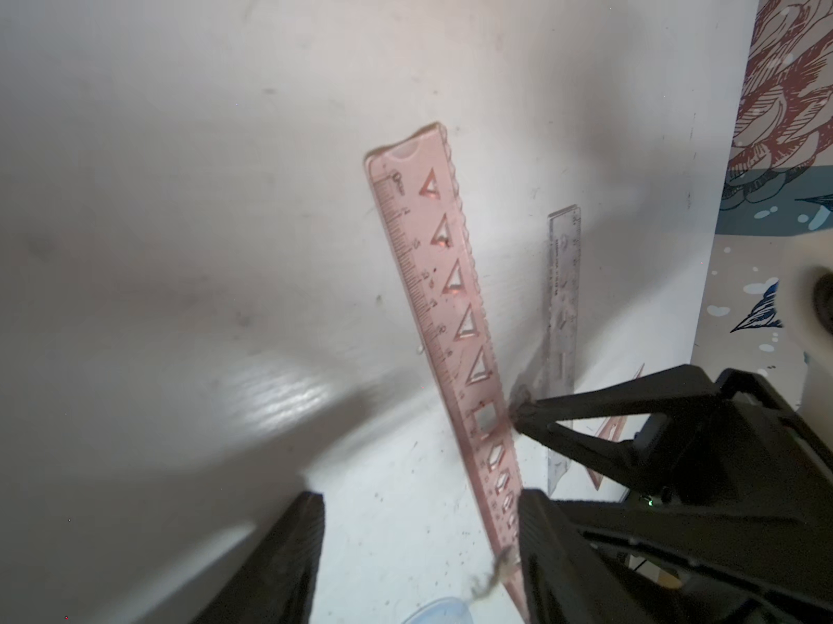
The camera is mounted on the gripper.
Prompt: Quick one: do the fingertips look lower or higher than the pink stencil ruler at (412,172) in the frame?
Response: lower

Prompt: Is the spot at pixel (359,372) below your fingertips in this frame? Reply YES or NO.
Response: NO

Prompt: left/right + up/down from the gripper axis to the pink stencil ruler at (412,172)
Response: left: 0.3 centimetres / up: 7.5 centimetres

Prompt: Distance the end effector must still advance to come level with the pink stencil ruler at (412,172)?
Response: 4.3 centimetres

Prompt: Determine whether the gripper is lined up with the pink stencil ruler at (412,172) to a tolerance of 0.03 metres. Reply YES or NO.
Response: NO

